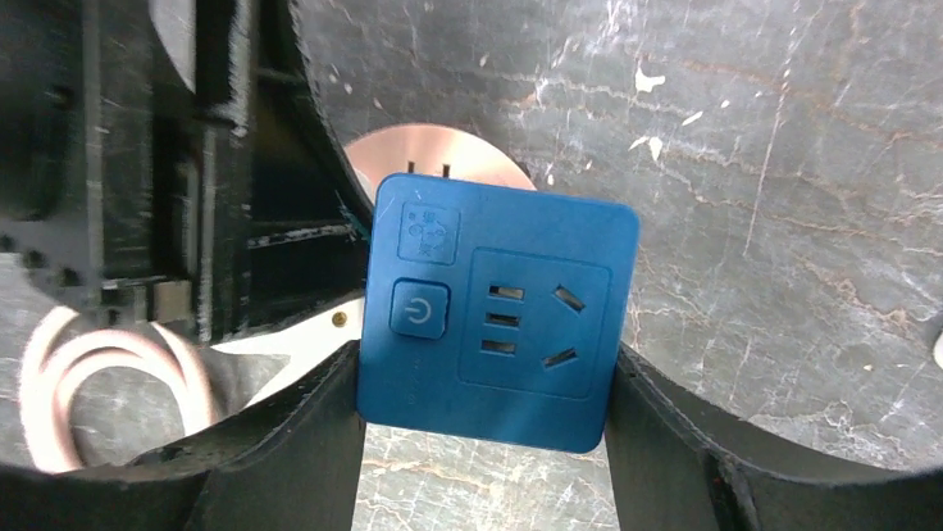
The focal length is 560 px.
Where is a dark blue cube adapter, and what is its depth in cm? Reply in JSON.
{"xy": [504, 262], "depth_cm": 12.2}
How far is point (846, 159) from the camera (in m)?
0.210
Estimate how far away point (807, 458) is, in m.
0.074
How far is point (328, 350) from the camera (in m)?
0.204
